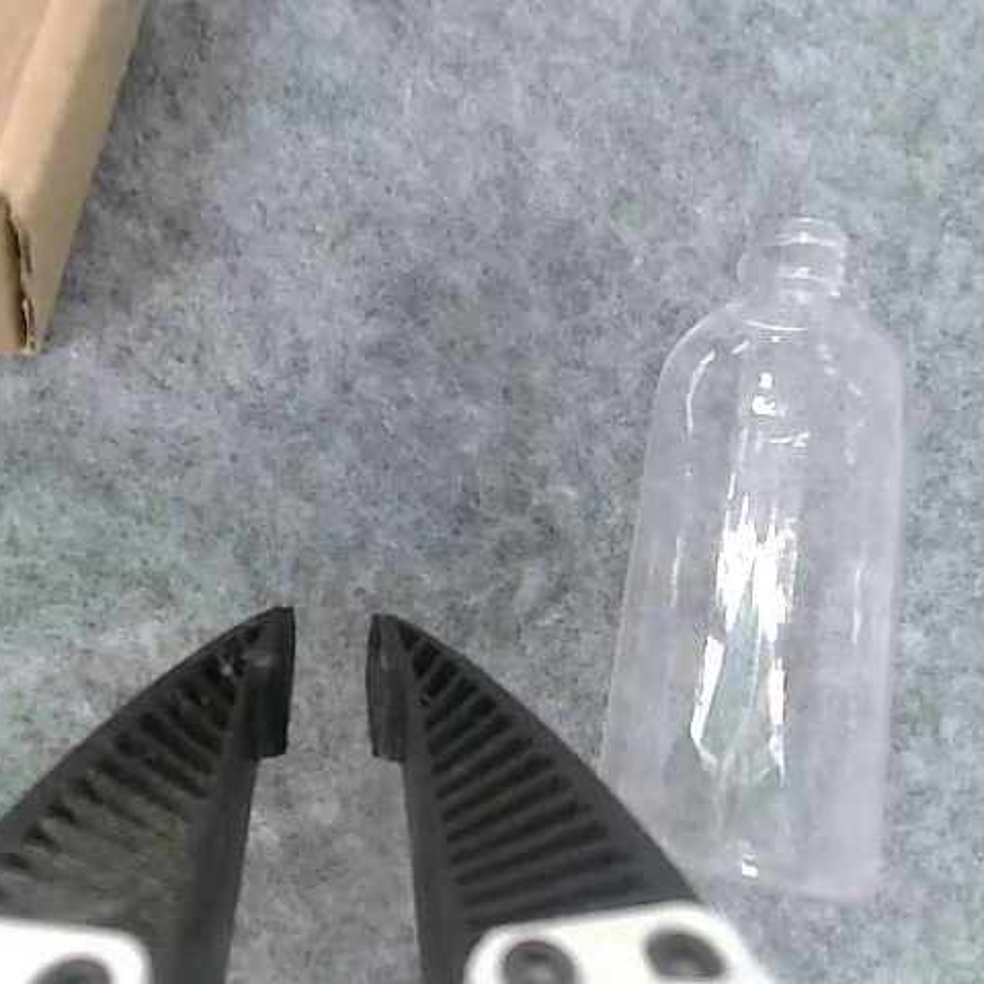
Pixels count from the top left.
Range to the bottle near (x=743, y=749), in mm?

It's about 170 mm away.

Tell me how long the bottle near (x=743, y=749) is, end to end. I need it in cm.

close to 13.2 cm

